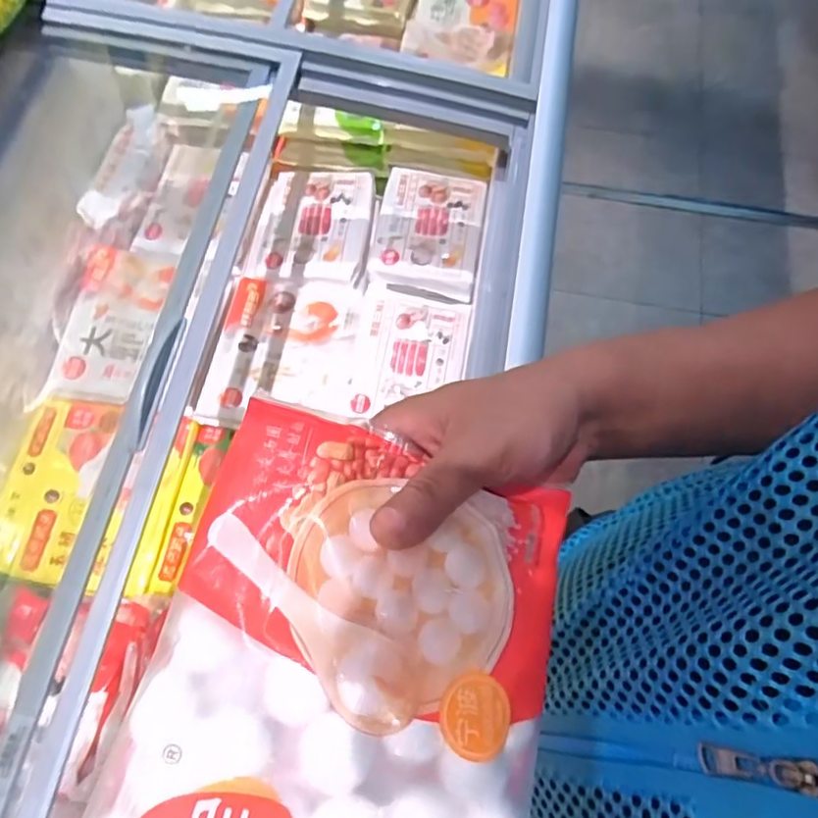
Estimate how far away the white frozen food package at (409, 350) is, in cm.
95.5
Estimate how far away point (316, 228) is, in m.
1.053
